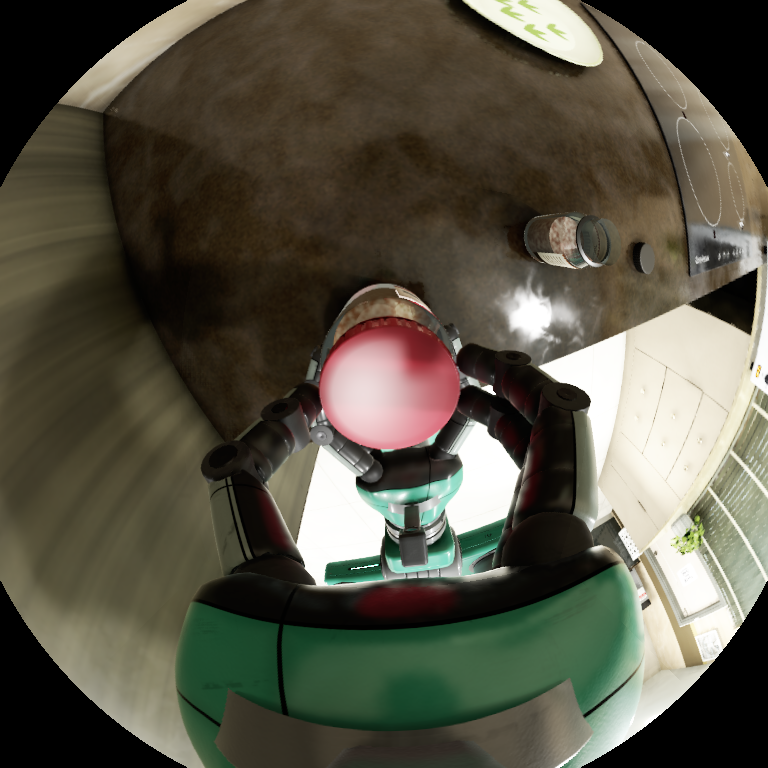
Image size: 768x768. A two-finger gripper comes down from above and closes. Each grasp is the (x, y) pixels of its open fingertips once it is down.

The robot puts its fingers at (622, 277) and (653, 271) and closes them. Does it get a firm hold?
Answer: No

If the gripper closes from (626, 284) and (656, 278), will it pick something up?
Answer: No

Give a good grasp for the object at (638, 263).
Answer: [[640, 234], [641, 280]]

